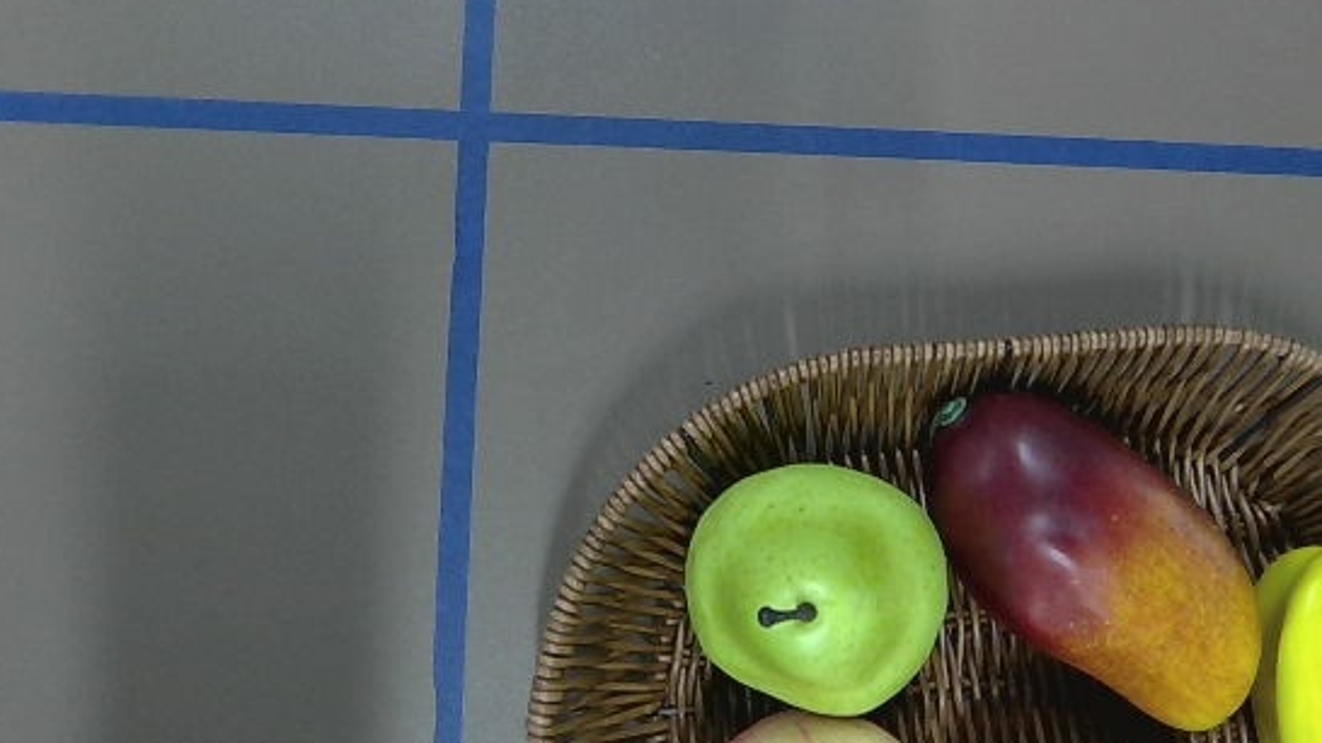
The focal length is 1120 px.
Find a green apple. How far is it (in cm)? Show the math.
Position in the image: (817, 572)
Edges: (691, 543), (940, 626)
Size in the image = √((940 - 691)² + (626 - 543)²) = 262 px
Actual size ≈ 7.3 cm
Distance from the camera = focal length · actual size / size in the image = 1120 · 7.3 / 262 = 31.2 cm
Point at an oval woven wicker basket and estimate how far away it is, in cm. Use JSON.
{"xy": [1279, 434], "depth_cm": 35.6}
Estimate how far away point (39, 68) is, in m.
0.364
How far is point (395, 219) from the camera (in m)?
0.370
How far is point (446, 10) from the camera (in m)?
0.376
